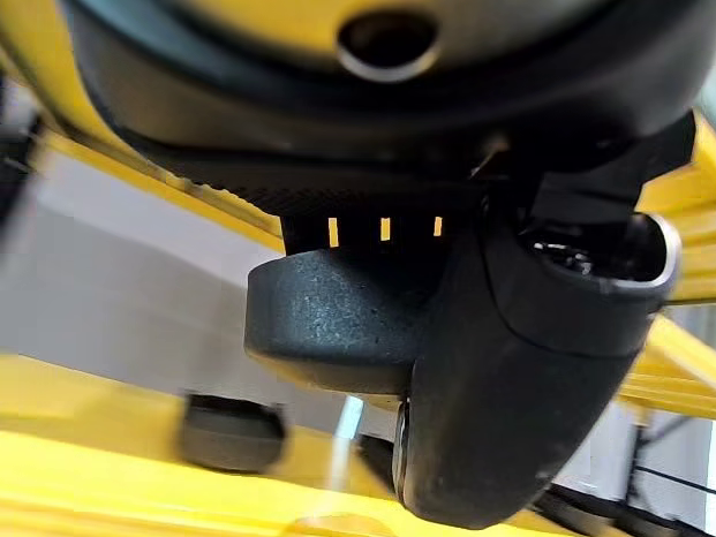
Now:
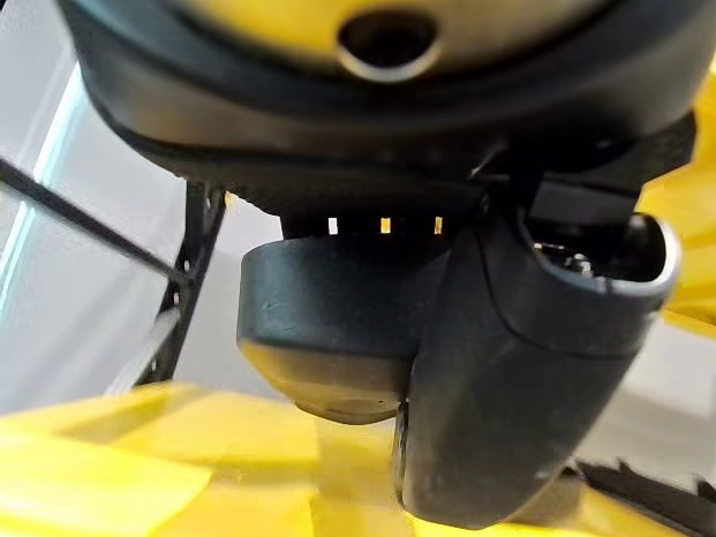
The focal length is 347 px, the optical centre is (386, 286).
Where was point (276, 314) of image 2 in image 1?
moved
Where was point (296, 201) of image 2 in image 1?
on the gripper
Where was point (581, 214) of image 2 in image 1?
on the gripper
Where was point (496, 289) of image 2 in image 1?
on the gripper
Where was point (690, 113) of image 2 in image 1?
on the gripper
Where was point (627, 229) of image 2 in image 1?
on the gripper
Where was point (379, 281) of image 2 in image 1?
moved
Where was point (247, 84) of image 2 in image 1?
on the gripper
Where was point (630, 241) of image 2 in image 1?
on the gripper
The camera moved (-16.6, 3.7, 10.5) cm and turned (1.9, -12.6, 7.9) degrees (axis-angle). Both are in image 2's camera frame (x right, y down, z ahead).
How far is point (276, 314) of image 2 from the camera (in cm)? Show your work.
Same point in image 1: it moved, so can't triangulate
Depth ≈ 9.6 cm
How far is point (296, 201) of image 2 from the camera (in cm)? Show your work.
Same point in image 1: it moves with the camera, so can't triangulate
Depth ≈ 8.4 cm
